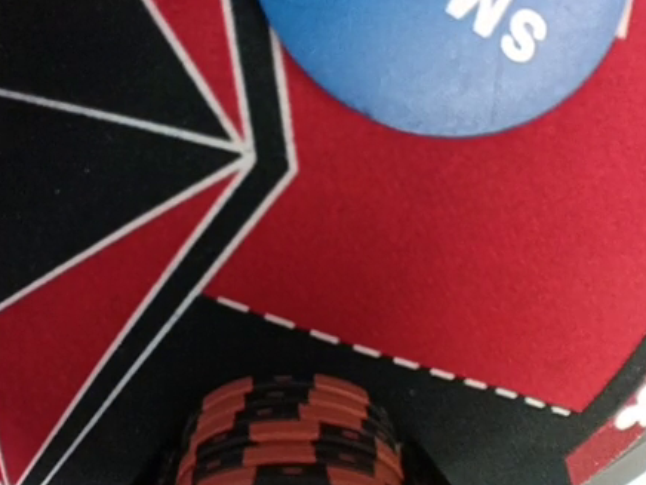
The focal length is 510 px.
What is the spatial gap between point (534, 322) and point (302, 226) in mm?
43

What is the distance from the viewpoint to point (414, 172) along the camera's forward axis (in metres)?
0.065

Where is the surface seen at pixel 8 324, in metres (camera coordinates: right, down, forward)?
(-0.053, 0.015, 0.074)

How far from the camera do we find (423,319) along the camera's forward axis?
77 millimetres

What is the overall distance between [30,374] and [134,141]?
0.051 m

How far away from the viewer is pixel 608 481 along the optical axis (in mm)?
122

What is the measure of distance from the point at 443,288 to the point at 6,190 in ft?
0.218

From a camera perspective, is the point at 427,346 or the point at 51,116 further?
the point at 427,346

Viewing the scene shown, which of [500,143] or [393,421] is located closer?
[500,143]

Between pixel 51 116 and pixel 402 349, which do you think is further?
pixel 402 349

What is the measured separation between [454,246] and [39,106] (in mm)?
61

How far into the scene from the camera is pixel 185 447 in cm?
7.8

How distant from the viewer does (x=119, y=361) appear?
79 millimetres

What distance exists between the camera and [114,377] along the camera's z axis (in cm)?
8.0

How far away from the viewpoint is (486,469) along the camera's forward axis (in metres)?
0.099

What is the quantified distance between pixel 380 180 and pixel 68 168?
0.042 meters

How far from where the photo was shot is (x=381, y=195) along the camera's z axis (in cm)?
6.7

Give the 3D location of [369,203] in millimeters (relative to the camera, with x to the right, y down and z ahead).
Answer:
(6, -5, 67)

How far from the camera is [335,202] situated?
6.7 centimetres

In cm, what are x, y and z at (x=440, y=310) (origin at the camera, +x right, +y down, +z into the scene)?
(1.8, 1.1, 7.7)

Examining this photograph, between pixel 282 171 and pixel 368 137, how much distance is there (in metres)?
0.012
